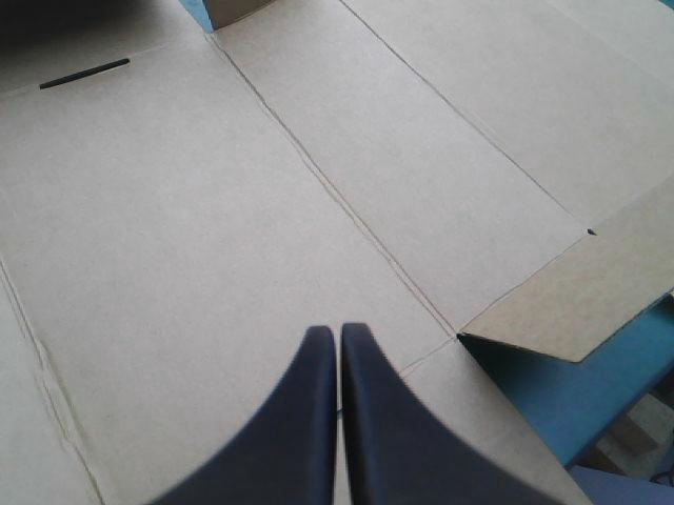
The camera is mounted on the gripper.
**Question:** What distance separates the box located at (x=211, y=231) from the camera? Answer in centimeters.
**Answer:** 32.0

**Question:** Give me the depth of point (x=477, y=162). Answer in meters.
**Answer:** 0.362

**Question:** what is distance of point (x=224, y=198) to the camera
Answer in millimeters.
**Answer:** 334

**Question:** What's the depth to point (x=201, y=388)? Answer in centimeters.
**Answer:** 26.9

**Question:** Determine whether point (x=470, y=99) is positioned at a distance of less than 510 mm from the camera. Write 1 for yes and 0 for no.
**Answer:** 1

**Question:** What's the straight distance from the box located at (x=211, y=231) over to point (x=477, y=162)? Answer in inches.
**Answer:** 7.3

